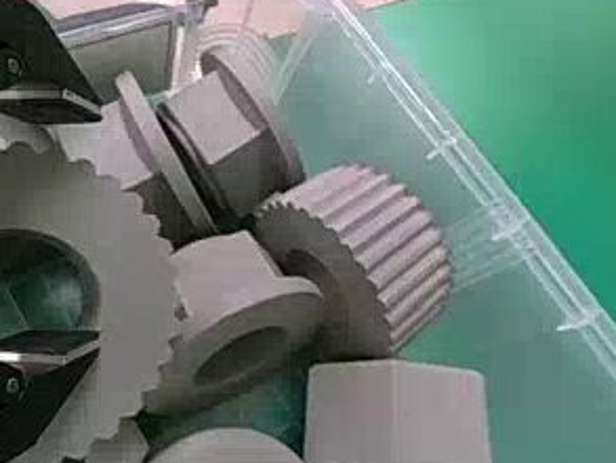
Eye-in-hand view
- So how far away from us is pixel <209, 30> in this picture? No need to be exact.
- approximately 27 cm
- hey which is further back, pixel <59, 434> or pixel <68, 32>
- pixel <68, 32>
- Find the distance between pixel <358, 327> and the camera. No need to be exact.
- approximately 23 cm
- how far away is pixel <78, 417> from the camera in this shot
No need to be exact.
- approximately 14 cm
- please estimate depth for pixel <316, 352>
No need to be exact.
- approximately 27 cm
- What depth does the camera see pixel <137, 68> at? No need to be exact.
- approximately 25 cm
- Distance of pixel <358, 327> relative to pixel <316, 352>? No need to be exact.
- approximately 6 cm
